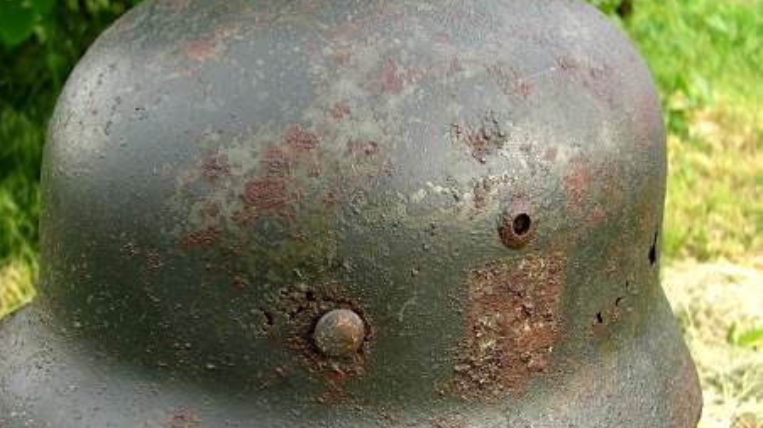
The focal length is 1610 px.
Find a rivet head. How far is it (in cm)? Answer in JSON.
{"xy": [339, 332], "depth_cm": 59.2}
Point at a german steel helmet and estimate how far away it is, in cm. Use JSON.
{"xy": [352, 257], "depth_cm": 59.0}
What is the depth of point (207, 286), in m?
0.601
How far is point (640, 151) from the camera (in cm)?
63.6
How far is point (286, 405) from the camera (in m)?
0.609
